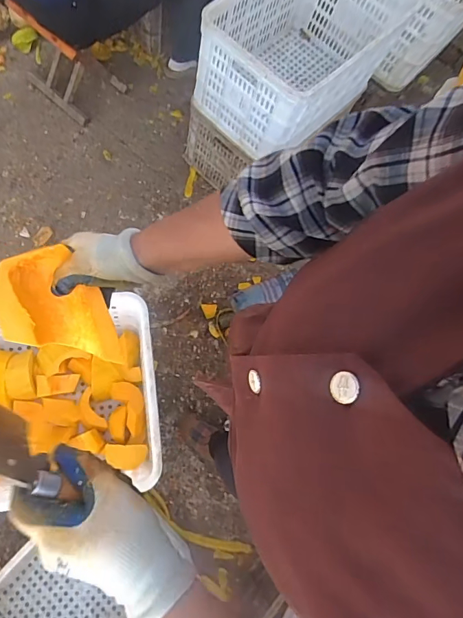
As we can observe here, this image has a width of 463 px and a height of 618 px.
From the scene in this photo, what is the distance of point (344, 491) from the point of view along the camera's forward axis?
0.216 meters

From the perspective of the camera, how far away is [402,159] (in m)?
0.299

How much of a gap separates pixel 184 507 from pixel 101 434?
18.01 inches

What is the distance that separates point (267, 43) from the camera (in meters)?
1.292

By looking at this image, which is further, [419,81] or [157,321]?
[419,81]

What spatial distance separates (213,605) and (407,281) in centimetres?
28.9

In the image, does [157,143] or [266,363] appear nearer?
[266,363]

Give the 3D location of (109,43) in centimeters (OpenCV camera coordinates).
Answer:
(-51.1, -109.2, 158.3)

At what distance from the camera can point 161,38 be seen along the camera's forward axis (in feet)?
4.777

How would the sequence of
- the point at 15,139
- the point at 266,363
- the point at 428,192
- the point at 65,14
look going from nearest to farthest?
the point at 428,192, the point at 266,363, the point at 65,14, the point at 15,139

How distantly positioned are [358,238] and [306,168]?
0.333 feet

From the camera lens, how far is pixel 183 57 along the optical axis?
1520 millimetres

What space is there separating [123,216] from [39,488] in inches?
50.14

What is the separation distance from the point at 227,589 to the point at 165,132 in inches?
61.77

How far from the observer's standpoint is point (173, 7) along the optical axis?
4.182ft

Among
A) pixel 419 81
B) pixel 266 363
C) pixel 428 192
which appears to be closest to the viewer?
pixel 428 192

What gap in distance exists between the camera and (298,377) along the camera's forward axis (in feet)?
0.864

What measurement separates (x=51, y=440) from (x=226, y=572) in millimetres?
681

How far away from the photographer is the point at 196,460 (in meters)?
1.276

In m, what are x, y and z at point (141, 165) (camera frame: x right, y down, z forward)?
(-0.359, -0.554, 1.512)

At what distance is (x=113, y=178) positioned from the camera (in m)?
1.475

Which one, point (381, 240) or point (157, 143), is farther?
point (157, 143)

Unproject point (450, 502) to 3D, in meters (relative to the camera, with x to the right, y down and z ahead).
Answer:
(0.082, 0.074, 0.174)
